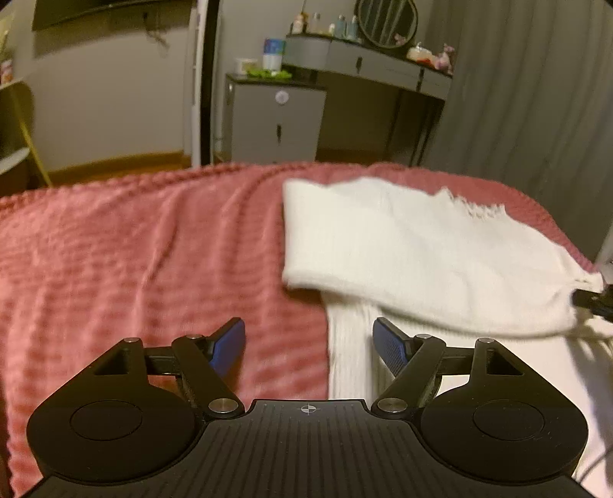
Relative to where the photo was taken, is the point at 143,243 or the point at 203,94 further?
the point at 203,94

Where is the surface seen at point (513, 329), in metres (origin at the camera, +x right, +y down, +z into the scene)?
(0.170, 0.064, 0.185)

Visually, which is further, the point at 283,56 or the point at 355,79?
the point at 355,79

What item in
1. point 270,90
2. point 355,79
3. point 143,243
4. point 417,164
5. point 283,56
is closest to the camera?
point 143,243

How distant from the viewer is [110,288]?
163 mm

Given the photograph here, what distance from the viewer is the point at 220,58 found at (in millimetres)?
1101

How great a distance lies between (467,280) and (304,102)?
1.076m

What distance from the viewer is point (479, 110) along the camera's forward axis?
43.98 inches

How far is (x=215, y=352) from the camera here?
3.96 inches

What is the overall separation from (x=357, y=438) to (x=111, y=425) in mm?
55

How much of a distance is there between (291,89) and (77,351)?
1.145 meters

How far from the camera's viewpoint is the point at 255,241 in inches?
9.37

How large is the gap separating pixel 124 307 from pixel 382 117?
6.045 ft

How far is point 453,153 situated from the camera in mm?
1333

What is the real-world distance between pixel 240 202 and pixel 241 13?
1316mm

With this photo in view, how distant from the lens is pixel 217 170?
35.5cm

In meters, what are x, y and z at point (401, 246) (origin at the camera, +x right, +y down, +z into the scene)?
(0.074, -0.004, 0.219)

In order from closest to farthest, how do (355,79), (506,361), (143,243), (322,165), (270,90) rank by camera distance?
(506,361), (143,243), (322,165), (270,90), (355,79)

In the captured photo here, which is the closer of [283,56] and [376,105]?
[283,56]

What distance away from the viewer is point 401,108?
1621mm

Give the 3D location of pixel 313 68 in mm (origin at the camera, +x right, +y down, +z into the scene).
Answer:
(23, -770, 1026)

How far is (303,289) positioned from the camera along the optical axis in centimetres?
20.4

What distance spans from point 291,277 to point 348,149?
171.5cm
